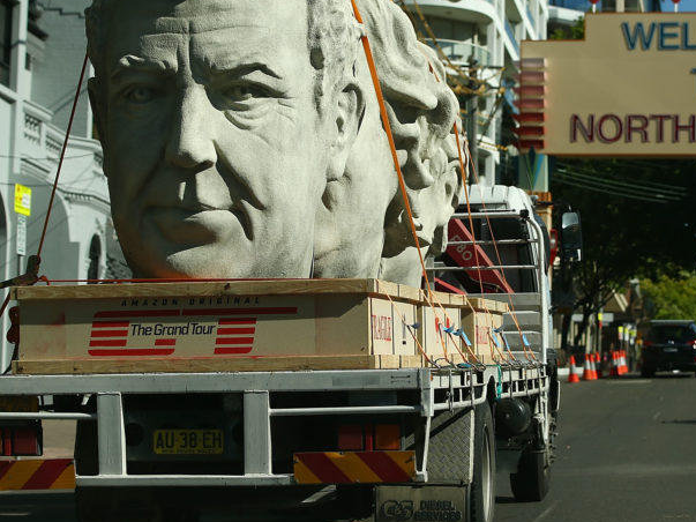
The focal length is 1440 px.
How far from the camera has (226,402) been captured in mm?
7244

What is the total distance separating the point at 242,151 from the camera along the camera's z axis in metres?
8.03

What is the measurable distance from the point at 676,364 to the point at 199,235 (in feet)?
135

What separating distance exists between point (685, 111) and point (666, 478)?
18870mm

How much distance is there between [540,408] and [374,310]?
16.9 feet

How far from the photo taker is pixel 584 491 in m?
13.1

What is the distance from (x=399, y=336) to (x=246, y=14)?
202cm

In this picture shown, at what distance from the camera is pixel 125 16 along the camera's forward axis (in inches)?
323

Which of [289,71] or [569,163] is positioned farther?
[569,163]

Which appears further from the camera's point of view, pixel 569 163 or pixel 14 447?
pixel 569 163

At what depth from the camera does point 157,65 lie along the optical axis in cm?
797

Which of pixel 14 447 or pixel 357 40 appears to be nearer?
pixel 14 447

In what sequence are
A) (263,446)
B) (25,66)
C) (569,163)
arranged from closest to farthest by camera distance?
(263,446) < (25,66) < (569,163)

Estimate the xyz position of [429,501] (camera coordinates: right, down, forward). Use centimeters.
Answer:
(44, 129, 778)

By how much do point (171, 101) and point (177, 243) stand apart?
79 centimetres

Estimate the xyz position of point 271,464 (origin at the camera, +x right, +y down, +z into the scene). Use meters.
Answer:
(-0.37, 1.01, 7.19)

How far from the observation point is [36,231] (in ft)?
82.6

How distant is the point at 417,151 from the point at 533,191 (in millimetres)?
21737

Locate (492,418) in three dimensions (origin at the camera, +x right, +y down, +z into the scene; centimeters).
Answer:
(90, 99, 902)

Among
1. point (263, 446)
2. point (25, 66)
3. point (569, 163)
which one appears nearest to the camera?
point (263, 446)

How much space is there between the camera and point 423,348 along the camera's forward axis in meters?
8.16

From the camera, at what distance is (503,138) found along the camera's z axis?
65183 mm

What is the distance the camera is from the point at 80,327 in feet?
24.3
